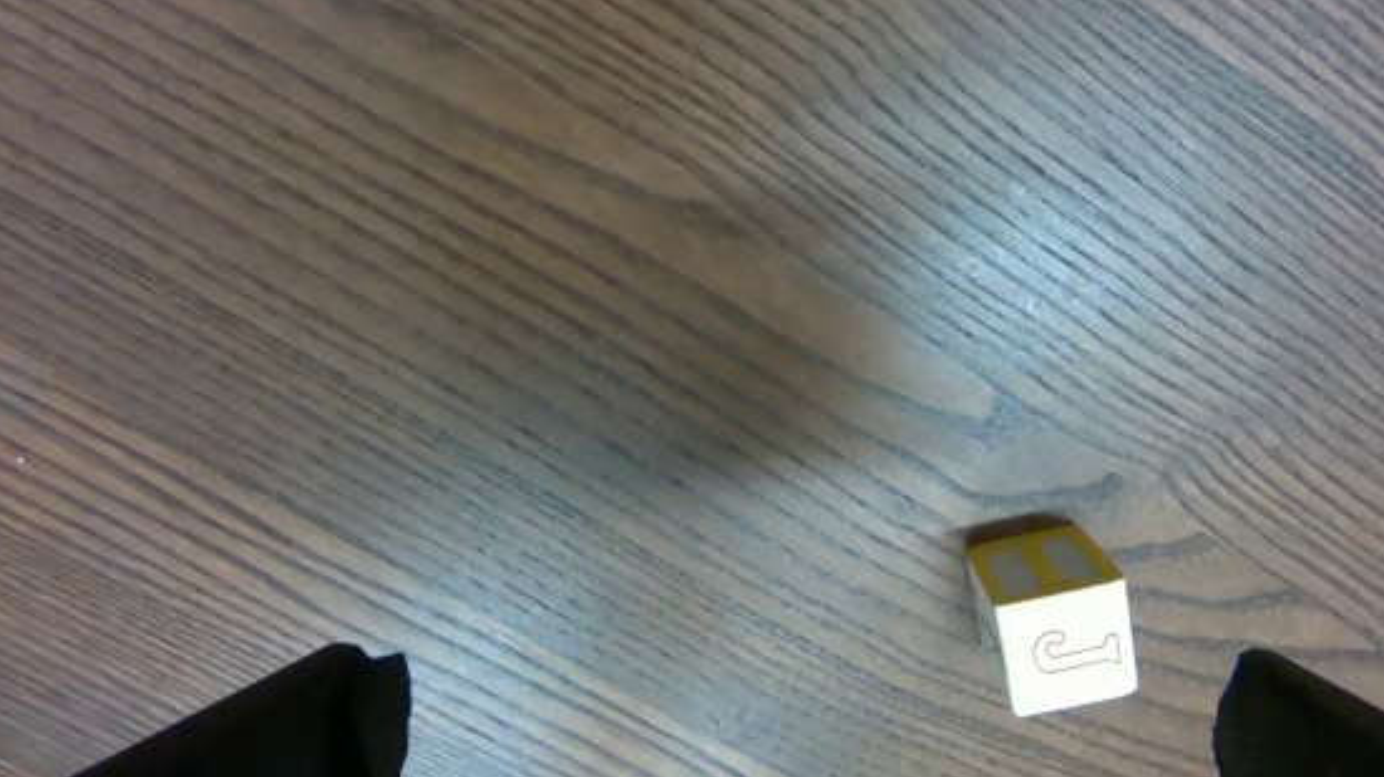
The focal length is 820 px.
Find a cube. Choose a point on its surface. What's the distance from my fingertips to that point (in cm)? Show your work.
Where the fingertips would meet: pixel (775, 695), depth ≈ 9.5 cm
Cube: pixel (1045, 579), depth ≈ 18.7 cm
Forward = object depth − fingertip depth = 18.7 − 9.5 = 9.2 cm
Right of the fingertips ≈ 6.1 cm
Down from the fingertips ≈ 0.6 cm
Straight-line distance = √(forward² + right² + down²) = √(9.2² + 6.1² + 0.6²) = 11.1 cm
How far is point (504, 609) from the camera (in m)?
0.21
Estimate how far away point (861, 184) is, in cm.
18.4
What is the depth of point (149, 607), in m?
0.21
